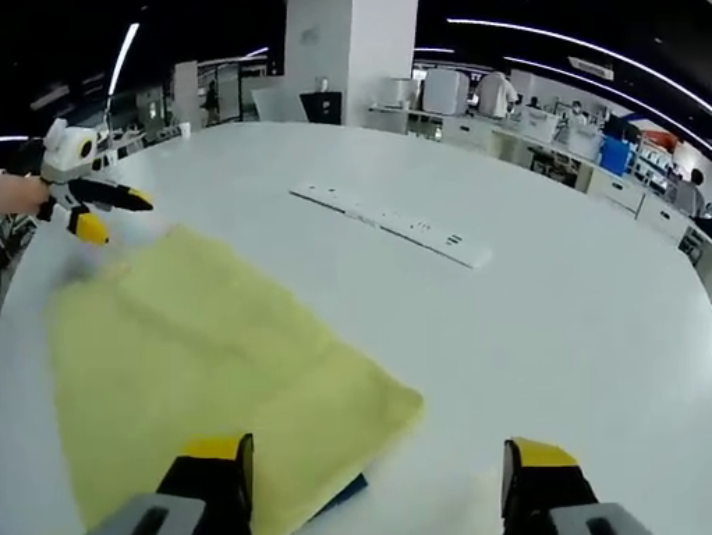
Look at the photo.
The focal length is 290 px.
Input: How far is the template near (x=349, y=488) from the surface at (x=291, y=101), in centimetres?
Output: 206.2 cm.
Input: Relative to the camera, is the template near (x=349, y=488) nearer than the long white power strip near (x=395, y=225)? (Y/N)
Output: Y.
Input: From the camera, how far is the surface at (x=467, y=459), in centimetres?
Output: 12.3 cm.
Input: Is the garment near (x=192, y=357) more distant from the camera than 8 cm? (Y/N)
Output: Y.
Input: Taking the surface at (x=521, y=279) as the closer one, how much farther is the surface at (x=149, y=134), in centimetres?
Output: 380.5 cm.
